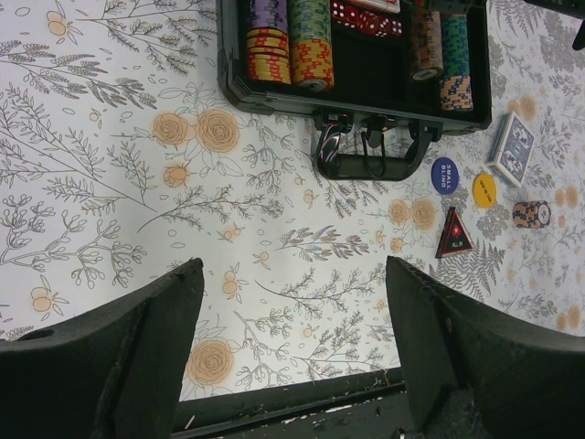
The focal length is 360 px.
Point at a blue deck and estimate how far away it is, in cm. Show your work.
Location: (512, 148)
Edge pixels: (503, 177), (522, 122)
Span in pixels = sqrt((522 - 503)**2 + (177 - 122)**2) = 58 px
Physical span ~ 8.7 cm
Distance = focal length * physical span / span in pixels = 360 * 8.7 / 58 = 54.0 cm
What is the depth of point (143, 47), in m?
0.291
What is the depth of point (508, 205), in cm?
51.9
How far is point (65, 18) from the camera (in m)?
0.265
